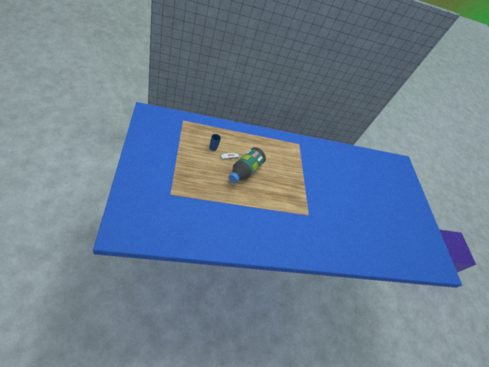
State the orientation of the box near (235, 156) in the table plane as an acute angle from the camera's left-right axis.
19°
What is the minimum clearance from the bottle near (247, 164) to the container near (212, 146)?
83 mm
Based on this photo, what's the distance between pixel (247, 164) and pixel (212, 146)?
136 mm
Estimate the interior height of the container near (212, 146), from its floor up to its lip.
47 mm
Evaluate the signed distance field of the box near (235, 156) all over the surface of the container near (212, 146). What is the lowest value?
23 mm
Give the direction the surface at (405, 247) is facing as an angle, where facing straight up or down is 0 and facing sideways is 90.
0°
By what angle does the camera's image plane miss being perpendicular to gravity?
39°
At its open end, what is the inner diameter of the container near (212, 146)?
28 mm
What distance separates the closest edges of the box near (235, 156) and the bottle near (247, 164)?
18 mm
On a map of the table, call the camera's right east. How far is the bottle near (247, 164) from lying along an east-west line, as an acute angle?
54°
